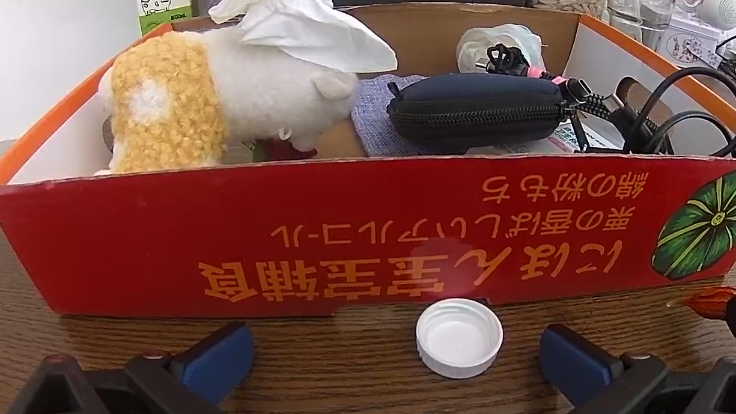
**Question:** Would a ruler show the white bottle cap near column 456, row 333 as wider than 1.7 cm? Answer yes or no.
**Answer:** Yes.

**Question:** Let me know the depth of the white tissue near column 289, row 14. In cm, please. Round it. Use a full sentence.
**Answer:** The z-distance from the camera to the white tissue near column 289, row 14 is 16 cm.

